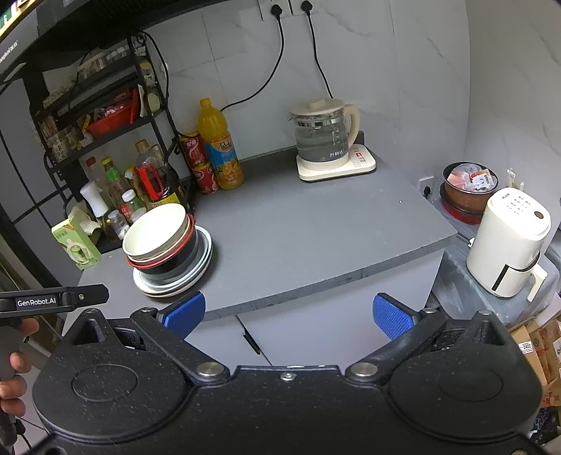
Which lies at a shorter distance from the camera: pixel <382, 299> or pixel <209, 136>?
Pixel <382, 299>

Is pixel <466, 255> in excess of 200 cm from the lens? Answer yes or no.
No

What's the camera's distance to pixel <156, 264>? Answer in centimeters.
41.8 cm

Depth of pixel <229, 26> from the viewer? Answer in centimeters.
54.0 cm

